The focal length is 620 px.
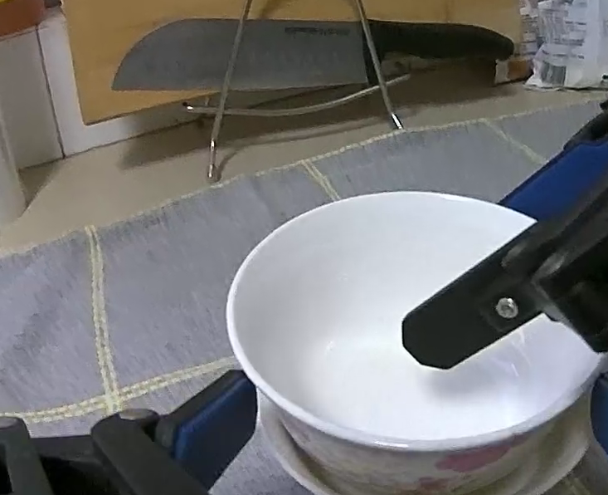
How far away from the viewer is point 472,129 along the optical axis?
44.7 centimetres

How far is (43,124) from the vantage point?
458 mm

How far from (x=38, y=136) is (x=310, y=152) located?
0.222 m

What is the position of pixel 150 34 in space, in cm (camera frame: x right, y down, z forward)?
(-10.3, -13.3, 37.3)

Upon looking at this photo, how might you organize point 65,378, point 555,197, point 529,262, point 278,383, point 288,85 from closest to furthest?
point 529,262
point 278,383
point 555,197
point 65,378
point 288,85

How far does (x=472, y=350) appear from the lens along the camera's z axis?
0.137 m

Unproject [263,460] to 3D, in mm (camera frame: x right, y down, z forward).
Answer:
(-18, 81, 228)

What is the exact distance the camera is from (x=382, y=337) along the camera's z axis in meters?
0.200

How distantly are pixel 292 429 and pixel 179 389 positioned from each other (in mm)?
130

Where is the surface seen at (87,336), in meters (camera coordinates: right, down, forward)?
(-0.110, 0.044, 0.296)

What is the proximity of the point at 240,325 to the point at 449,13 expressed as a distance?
37.0 cm

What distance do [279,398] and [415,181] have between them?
27.4 cm

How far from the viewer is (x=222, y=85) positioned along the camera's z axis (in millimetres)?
403

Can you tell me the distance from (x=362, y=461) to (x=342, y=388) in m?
0.053

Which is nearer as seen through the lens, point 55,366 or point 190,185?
point 55,366

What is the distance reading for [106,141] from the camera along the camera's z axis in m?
0.486

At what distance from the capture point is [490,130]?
44.6 centimetres

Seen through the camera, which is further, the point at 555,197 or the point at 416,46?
the point at 416,46

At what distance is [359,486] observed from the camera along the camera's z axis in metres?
0.149

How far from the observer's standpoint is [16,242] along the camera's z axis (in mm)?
379

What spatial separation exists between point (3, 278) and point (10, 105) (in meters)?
0.169

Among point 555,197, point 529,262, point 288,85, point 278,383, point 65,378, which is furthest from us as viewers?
point 288,85

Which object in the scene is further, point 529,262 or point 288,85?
point 288,85
